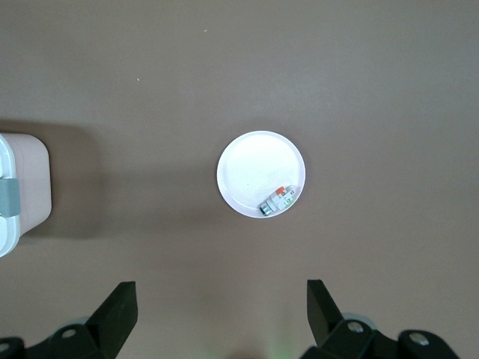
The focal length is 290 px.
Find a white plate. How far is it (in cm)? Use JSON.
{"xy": [251, 168], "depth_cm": 61.5}
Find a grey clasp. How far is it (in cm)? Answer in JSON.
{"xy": [6, 196], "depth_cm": 47.7}
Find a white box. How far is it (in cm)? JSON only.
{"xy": [23, 187], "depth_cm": 51.7}
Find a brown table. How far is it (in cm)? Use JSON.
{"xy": [150, 90], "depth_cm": 59.5}
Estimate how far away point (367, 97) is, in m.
0.59
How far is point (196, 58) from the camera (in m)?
0.58
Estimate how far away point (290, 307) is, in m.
0.68
